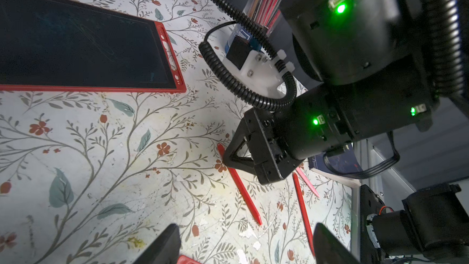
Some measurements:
Operator: the red stylus at (255, 213) less than 0.3 m from the end effector fingertips
Return a boolean.
Robot: True
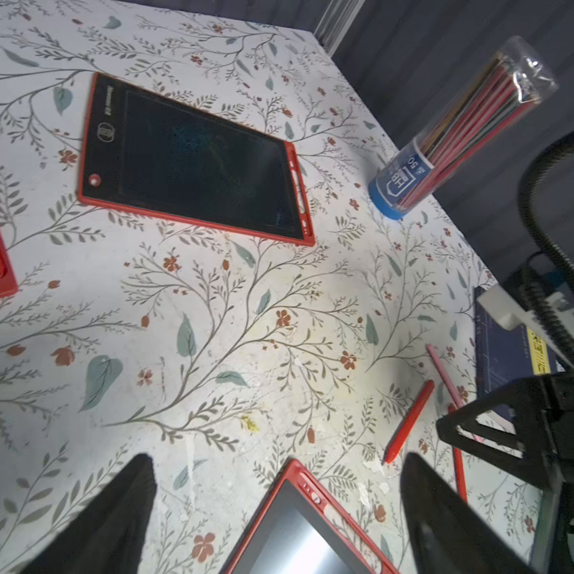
Operator: the floral table cover at (226, 353) less than 0.1 m from the end effector fingertips
Return a boolean.
Robot: False
